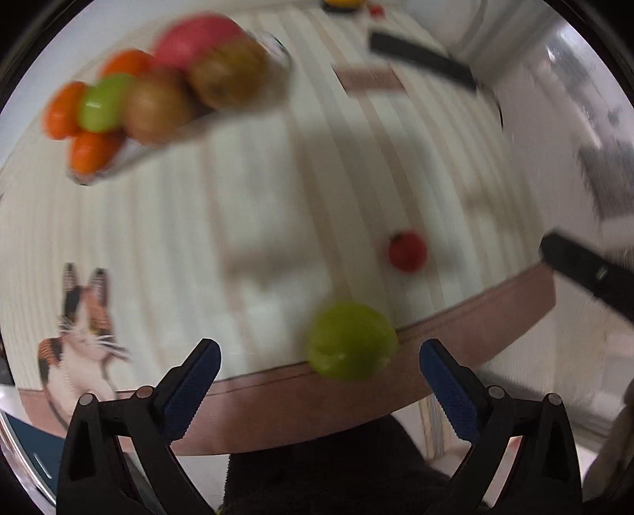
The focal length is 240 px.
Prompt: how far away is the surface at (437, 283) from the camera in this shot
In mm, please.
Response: 185 mm

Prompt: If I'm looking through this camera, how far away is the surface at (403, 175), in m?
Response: 0.19 m

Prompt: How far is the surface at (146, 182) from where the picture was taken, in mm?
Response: 173 mm

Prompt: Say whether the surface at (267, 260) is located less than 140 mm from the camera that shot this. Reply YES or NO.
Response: NO

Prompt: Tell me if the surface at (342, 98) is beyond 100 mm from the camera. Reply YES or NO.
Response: YES

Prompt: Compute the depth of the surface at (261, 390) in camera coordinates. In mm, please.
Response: 169 mm

